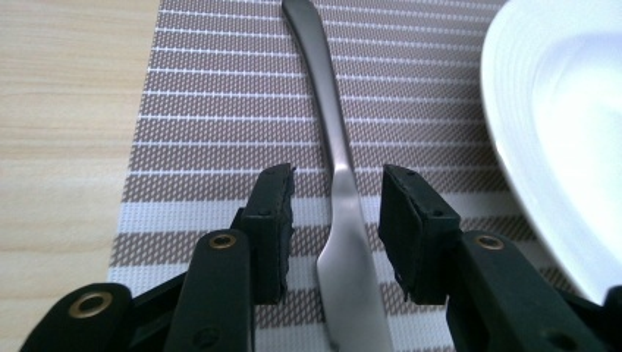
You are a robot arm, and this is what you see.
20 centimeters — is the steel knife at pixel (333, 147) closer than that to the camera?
Yes.
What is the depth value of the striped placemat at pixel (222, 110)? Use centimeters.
14 centimeters.
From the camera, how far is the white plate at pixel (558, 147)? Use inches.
6 inches.
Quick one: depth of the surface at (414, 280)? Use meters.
0.07 meters.
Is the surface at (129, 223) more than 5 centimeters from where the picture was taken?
Yes.
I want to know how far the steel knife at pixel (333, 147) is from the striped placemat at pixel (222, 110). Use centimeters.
5 centimeters.
